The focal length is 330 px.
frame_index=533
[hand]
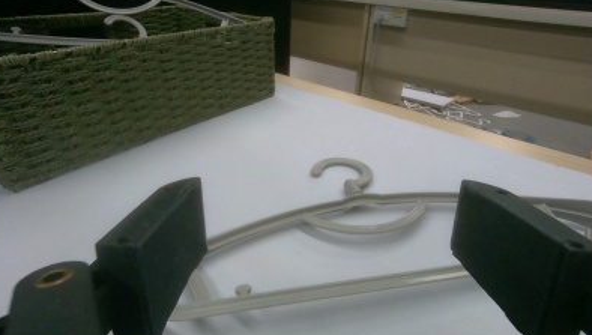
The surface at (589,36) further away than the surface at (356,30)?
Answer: no
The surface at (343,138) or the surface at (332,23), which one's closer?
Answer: The surface at (343,138), by the look of it.
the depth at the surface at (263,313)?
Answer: Estimated at 21.5 cm.
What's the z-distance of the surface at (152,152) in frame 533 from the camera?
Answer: Estimated at 39.3 cm.
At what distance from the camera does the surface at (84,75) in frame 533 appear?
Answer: Depth: 33.7 cm.
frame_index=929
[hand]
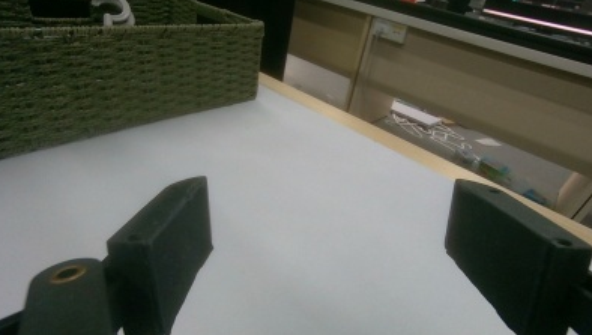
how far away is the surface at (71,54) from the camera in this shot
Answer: Looks like 33.4 cm.
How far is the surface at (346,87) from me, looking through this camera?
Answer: It's roughly 227.2 cm from the lens.
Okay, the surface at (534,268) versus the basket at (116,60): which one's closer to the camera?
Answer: The closer one is the surface at (534,268).
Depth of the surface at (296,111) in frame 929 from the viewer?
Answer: That's 54.3 cm.
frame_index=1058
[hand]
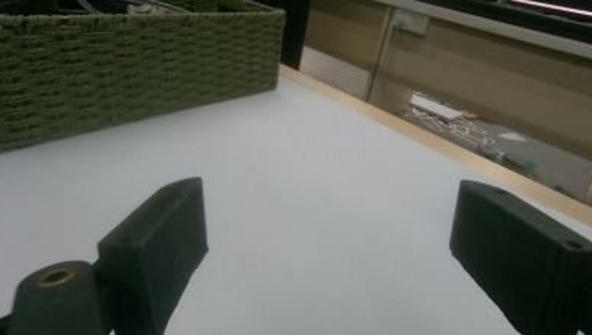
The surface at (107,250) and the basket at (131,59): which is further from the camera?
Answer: The basket at (131,59) is the farther one.
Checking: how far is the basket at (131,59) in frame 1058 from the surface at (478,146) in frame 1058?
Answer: It comes to 218.5 cm.
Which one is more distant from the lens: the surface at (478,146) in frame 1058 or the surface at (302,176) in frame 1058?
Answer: That's the surface at (478,146) in frame 1058.
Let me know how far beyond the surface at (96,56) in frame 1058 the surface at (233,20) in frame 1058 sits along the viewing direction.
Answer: Estimated 9.4 cm.
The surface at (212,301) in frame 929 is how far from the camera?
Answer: Maybe 23.6 cm.
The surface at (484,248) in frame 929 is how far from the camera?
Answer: Estimated at 8.7 cm.
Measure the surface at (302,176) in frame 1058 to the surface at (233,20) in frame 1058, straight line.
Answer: I get 23.8 cm.
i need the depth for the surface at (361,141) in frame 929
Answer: 48.7 cm from the camera.
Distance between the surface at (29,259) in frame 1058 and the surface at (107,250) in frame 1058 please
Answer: I'd say 23.1 cm.
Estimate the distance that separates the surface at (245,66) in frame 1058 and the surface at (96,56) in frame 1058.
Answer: Around 19.8 cm, point to point.
